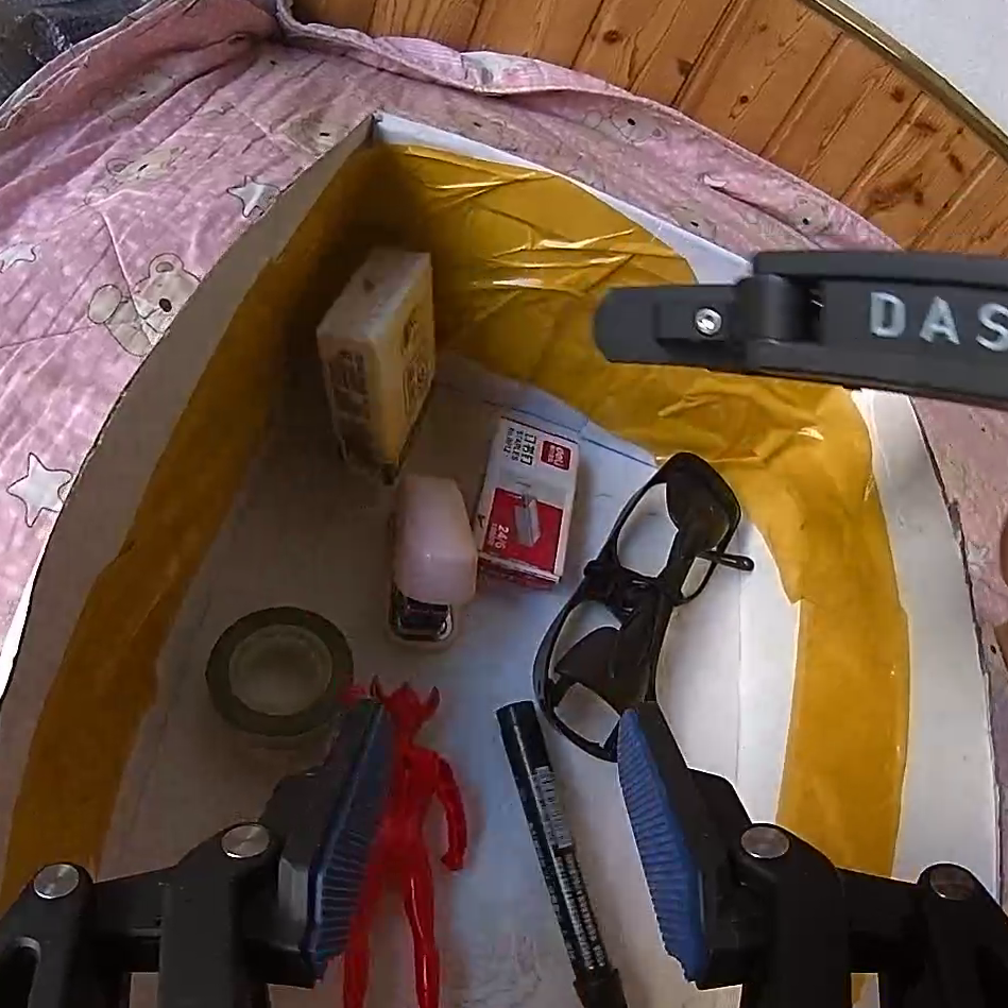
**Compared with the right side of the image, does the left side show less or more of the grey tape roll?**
more

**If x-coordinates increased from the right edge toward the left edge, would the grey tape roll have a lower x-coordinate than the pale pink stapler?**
no

